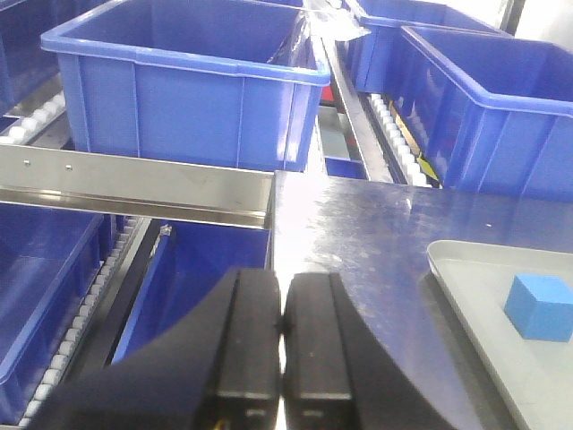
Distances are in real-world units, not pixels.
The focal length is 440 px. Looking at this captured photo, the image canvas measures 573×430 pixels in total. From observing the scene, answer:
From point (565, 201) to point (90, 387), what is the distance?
696 mm

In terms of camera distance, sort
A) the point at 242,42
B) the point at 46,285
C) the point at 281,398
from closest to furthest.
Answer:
1. the point at 281,398
2. the point at 242,42
3. the point at 46,285

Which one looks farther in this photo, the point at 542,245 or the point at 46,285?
the point at 46,285

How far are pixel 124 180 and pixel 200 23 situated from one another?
0.46 m

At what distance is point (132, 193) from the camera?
2.041 feet

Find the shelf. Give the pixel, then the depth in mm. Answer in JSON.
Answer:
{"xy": [135, 184], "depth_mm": 615}

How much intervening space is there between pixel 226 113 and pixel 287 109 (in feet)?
0.26

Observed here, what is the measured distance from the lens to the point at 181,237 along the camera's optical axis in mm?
1210

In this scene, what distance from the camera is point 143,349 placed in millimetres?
80

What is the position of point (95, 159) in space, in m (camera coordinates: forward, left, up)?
(0.595, 0.240, 0.046)

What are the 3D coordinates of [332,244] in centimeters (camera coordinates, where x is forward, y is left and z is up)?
(44.9, -5.8, -5.1)

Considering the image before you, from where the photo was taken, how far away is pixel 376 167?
0.71 metres

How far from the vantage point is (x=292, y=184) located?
0.58 m

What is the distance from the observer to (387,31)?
0.94 metres

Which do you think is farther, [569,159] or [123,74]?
[569,159]

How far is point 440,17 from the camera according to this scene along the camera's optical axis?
3.964ft

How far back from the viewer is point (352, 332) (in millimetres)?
91

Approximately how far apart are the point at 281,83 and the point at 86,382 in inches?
20.32
